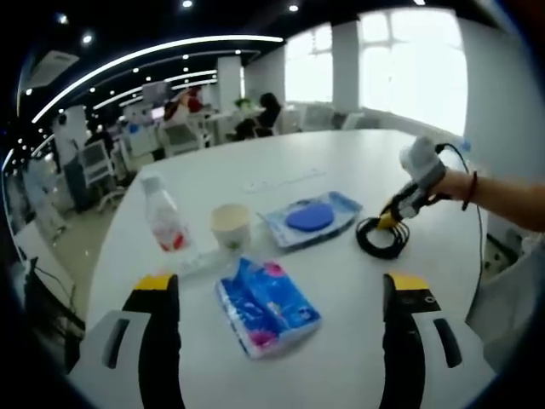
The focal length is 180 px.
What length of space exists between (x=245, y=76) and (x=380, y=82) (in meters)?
5.373

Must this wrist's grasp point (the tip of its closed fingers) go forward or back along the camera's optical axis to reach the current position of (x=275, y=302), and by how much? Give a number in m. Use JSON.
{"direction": "forward", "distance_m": 0.080}

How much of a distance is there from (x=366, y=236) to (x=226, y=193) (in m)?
0.370

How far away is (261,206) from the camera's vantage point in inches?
16.92

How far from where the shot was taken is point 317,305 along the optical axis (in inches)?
8.52

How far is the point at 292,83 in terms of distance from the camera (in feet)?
12.129

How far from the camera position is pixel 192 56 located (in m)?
3.368

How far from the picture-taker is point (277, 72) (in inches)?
157.97

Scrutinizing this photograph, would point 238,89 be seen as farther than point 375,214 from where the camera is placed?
Yes

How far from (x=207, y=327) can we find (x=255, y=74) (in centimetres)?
648.1

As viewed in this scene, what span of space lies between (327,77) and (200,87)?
402.8cm

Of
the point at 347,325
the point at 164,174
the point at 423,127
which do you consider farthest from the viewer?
the point at 423,127

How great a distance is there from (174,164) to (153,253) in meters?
0.576

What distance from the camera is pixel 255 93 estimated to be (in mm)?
5276

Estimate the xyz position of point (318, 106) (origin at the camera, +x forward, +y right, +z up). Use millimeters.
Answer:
(2280, 552, 1321)

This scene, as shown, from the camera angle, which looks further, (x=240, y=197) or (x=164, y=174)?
(x=164, y=174)

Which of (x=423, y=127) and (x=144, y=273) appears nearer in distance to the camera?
(x=144, y=273)

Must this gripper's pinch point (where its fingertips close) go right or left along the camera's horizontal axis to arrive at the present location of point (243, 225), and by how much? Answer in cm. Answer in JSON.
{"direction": "left", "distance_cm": 4.9}

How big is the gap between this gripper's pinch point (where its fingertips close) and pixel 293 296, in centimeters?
12.8

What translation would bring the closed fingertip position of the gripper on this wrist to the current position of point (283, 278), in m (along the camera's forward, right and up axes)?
(0.128, 0.009, -0.066)

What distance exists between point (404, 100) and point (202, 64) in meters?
5.793

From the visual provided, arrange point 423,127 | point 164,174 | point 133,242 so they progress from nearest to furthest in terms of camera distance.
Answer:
point 133,242 → point 164,174 → point 423,127

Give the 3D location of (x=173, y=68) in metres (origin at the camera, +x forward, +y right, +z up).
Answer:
(3.834, -3.365, 4.133)

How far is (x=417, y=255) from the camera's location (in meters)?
0.266

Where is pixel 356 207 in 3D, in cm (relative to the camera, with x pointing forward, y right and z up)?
(37.8, 17.0, -1.8)

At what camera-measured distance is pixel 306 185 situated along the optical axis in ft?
1.695

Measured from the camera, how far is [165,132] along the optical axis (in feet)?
5.561
